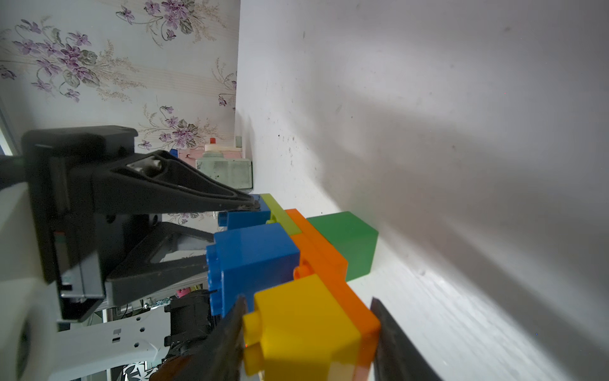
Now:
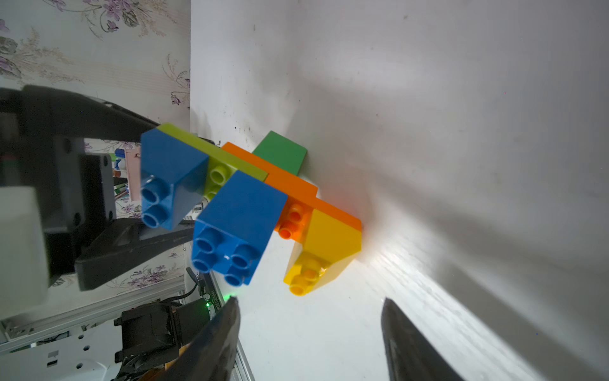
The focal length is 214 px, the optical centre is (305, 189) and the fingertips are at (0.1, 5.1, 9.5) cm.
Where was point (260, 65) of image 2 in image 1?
[308, 73]
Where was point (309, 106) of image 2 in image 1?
[364, 124]
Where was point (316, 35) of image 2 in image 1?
[377, 43]
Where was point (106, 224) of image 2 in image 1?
[148, 230]
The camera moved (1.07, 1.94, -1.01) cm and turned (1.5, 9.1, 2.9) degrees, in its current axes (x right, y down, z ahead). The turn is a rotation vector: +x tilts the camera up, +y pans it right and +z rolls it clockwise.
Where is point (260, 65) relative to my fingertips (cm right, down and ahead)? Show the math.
Match in image 1: (308, 73)
Lens distortion: small, but non-square pixels can throw off triangulation
Estimated depth ≈ 20.8 cm
Right of the camera ≈ -4.4 cm
Down from the camera ≈ -11.3 cm
From the fingertips = (right, down, depth) - fingertips = (-4.4, -11.3, 20.8) - (0.1, 5.1, 9.5) = (-4.5, -16.4, 11.3) cm
Between the fingers? no
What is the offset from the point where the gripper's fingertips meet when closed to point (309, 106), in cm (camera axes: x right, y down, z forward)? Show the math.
Match in image 1: (364, 124)
Lens distortion: small, but non-square pixels can throw off triangulation
Estimated depth ≈ 15.8 cm
Right of the camera ≈ 0.3 cm
Down from the camera ≈ -5.7 cm
From the fingertips = (right, down, depth) - fingertips = (0.3, -5.7, 15.8) - (0.1, 5.1, 9.5) = (0.2, -10.8, 6.3) cm
Between the fingers? no
